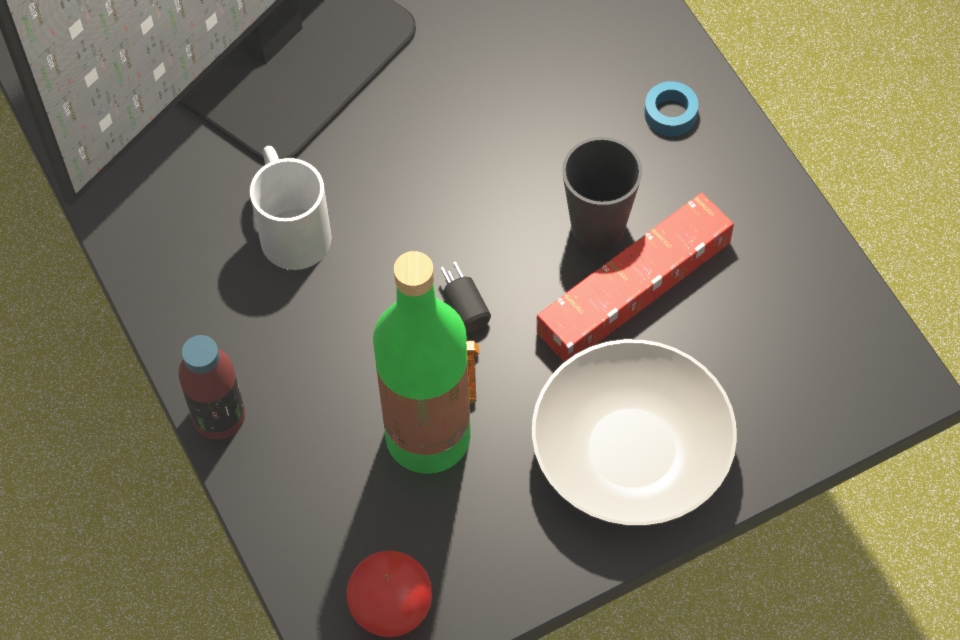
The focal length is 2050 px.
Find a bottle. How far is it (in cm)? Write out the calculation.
Position in the image: (422, 372)
Edge pixels: (376, 367), (466, 357)
Size in the image = √((466 - 376)² + (367 - 357)²) = 91 px
Physical size ≈ 7.3 cm
Distance = focal length × physical size / size in the image = 2050 × 7.3 / 91 = 164.5 cm
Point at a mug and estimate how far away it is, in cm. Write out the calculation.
Position in the image: (290, 199)
Edge pixels: (282, 159), (299, 268)
Size in the image = √((299 - 282)² + (268 - 159)²) = 110 px
Physical size ≈ 10.5 cm
Distance = focal length × physical size / size in the image = 2050 × 10.5 / 110 = 195.7 cm
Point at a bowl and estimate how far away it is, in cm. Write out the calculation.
Position in the image: (634, 432)
Edge pixels: (532, 432), (735, 432)
Size in the image = 735 - 532 = 203 px
Physical size ≈ 17.7 cm
Distance = focal length × physical size / size in the image = 2050 × 17.7 / 203 = 178.7 cm
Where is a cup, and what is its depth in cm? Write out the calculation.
Position in the image: (600, 181)
Edge pixels: (602, 137), (602, 249)
Size in the image = 249 - 137 = 112 px
Physical size ≈ 10.9 cm
Distance = focal length × physical size / size in the image = 2050 × 10.9 / 112 = 199.5 cm
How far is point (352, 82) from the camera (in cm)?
199.9
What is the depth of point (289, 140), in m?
1.968
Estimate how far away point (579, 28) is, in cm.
203.7
